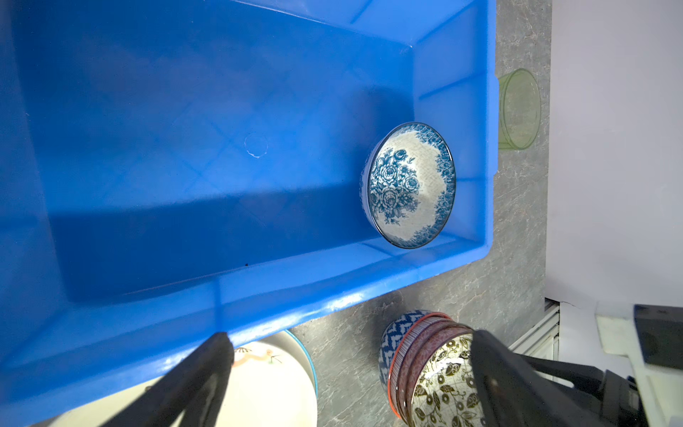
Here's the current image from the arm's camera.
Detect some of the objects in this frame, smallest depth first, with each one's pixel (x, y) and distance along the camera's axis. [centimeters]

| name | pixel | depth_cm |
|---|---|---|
| blue plastic bin | [175, 174] | 19.2 |
| white plate | [268, 386] | 21.3 |
| patterned ceramic bowl | [433, 351] | 23.2 |
| green plastic cup | [519, 103] | 26.8 |
| patterned ceramic bowl | [394, 334] | 27.7 |
| patterned ceramic bowl | [408, 182] | 28.7 |

